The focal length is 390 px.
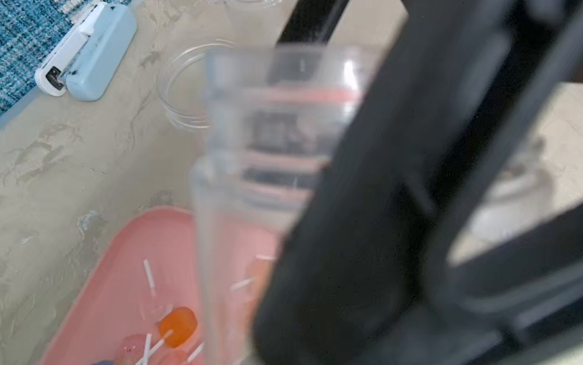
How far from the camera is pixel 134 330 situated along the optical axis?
0.294 m

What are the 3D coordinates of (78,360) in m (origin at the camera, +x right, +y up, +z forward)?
(-0.132, -0.107, 0.295)

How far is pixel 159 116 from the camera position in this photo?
0.385 m

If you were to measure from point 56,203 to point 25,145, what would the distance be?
0.253ft

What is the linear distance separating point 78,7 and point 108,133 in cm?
17.6

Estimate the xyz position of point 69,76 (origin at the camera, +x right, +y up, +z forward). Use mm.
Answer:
(-190, 90, 390)

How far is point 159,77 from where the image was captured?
409mm

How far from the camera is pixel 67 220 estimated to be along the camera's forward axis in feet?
1.162

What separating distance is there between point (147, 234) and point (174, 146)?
0.254 ft

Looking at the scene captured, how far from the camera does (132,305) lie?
30.2 centimetres

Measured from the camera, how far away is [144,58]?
16.79 inches

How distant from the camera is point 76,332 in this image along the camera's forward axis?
0.303 meters

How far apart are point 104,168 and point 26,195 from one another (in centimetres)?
6.3

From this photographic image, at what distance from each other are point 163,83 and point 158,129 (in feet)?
0.173

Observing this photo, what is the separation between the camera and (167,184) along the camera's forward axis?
13.67 inches

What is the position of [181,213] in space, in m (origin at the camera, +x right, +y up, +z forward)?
(-0.079, -0.021, 0.323)

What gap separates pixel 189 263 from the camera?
1.004ft

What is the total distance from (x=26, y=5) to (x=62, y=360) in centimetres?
32.7
